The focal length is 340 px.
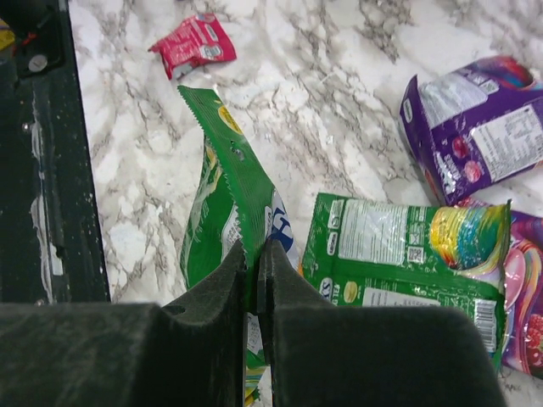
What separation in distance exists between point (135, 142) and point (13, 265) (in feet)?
0.645

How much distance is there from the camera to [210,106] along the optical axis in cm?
17.1

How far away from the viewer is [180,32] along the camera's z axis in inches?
16.54

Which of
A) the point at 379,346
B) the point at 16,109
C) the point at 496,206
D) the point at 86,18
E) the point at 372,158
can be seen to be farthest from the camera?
the point at 86,18

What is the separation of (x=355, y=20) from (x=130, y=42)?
0.302 meters

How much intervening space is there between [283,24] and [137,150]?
240 millimetres

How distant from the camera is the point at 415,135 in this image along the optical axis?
1.033ft

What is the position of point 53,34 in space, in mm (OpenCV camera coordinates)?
(-321, -250, 484)

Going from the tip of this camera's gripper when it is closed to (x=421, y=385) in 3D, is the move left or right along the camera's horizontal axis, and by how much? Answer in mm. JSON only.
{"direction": "right", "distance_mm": 20}

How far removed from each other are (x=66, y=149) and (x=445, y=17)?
48.5cm

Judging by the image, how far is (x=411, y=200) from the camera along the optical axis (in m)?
0.322

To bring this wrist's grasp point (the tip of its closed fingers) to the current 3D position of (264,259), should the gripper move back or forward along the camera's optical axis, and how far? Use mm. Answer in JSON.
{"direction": "back", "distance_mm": 33}

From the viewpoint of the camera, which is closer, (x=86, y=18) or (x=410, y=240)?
(x=410, y=240)

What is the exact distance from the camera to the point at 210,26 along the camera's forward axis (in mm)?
430

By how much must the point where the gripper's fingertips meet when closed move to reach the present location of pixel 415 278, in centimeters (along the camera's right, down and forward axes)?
(12.0, 4.0, 11.5)

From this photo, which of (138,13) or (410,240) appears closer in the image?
(410,240)

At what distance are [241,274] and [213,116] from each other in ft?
0.296

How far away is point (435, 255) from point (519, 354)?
9.4 centimetres

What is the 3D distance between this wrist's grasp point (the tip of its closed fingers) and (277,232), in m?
0.011

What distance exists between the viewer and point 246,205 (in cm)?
12.8

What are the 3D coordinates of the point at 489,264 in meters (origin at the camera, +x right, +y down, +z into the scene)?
(0.161, 0.045, 0.246)

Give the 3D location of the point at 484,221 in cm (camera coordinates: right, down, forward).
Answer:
(16.4, 1.3, 25.7)

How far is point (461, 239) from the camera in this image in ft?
0.840

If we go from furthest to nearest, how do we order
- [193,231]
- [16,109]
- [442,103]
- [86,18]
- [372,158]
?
[86,18]
[16,109]
[372,158]
[442,103]
[193,231]

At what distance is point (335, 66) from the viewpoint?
384mm

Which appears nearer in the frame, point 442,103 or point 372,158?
point 442,103

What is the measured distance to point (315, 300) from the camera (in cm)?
8.1
